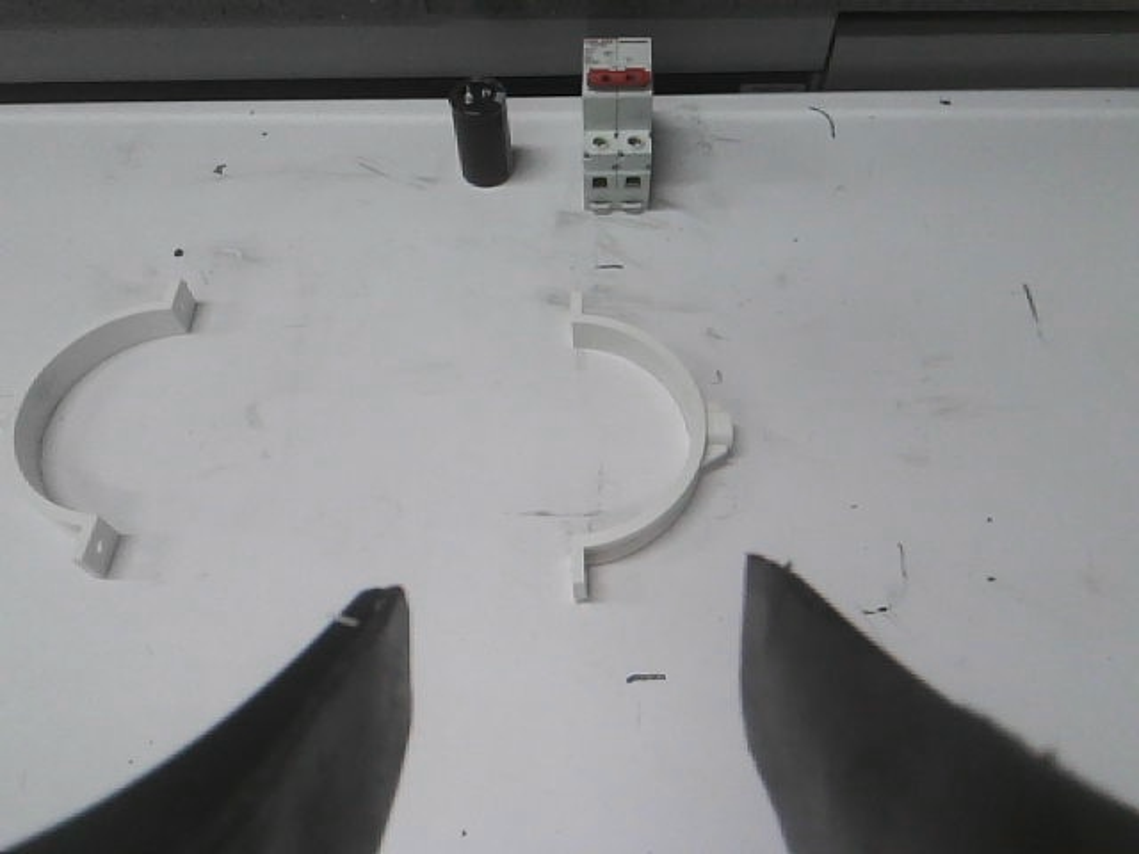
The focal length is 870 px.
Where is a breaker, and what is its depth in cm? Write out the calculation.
Position in the image: (618, 63)
Edge pixels: (584, 125), (650, 125)
Span in pixels = 650 - 584 = 66 px
True span ≈ 3.4 cm
Depth = focal length · true span / span in pixels = 870 · 3.4 / 66 = 44.8 cm
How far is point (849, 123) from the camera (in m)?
0.513
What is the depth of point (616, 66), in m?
0.439
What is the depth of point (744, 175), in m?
0.494
